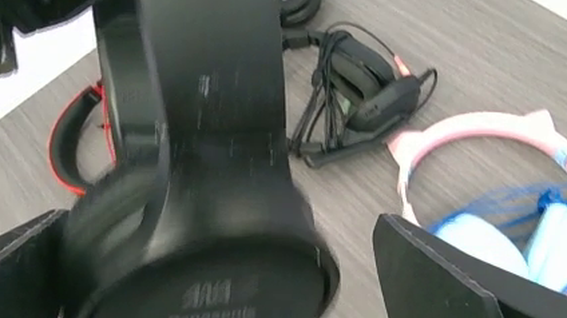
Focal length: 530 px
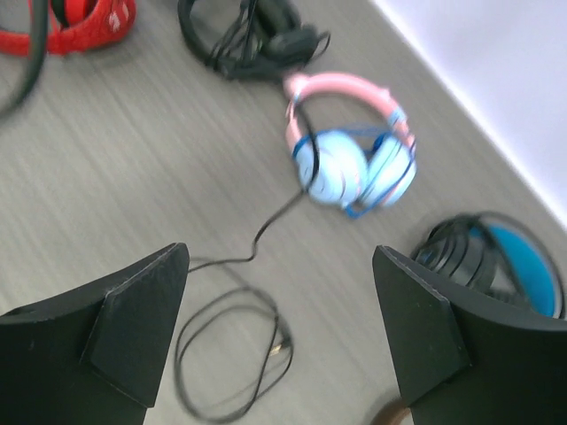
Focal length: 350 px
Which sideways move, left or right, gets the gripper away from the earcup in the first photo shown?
left
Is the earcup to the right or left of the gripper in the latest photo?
right
